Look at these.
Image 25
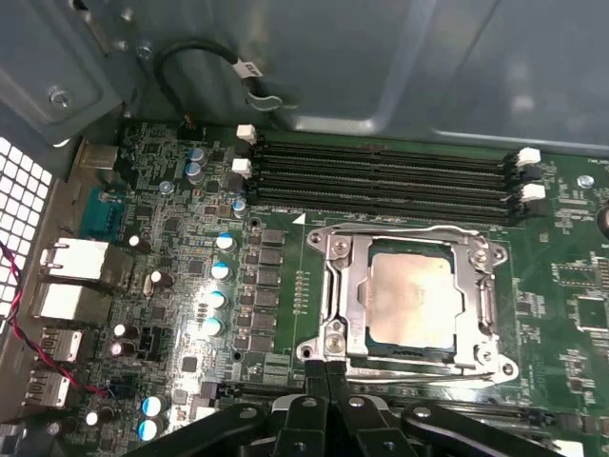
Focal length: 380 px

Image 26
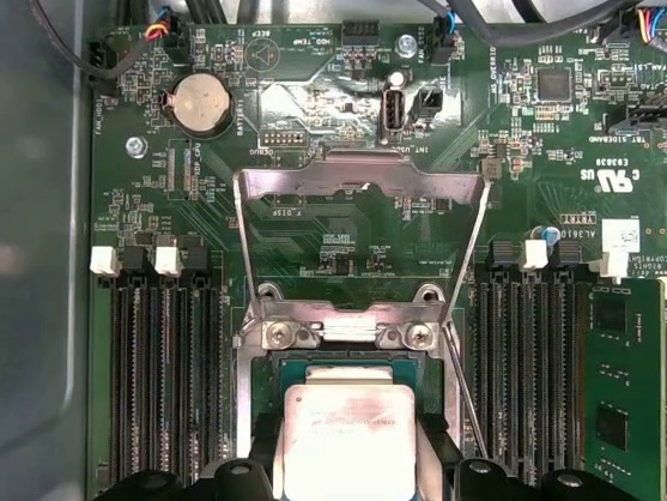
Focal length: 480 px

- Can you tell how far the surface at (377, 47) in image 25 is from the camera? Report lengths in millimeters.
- Maybe 159 mm.
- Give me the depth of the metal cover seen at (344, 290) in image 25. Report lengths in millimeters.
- Roughly 180 mm.
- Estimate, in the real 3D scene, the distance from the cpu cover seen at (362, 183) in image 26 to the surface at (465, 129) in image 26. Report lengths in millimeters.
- Best guess: 41 mm.
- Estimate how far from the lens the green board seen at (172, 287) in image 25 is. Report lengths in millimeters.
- I'd say 185 mm.
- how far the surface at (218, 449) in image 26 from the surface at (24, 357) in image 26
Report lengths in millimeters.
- Estimated: 68 mm.
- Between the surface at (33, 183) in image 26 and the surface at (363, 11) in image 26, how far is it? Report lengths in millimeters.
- Estimated: 130 mm.
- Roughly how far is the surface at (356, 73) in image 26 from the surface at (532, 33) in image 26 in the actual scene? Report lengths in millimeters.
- Just about 60 mm.
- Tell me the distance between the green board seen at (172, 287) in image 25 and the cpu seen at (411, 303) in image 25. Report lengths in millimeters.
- Close to 115 mm.
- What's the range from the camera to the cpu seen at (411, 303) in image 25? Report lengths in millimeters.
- It's roughly 176 mm from the lens.
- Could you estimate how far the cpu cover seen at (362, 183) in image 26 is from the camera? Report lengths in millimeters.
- I'd say 162 mm.
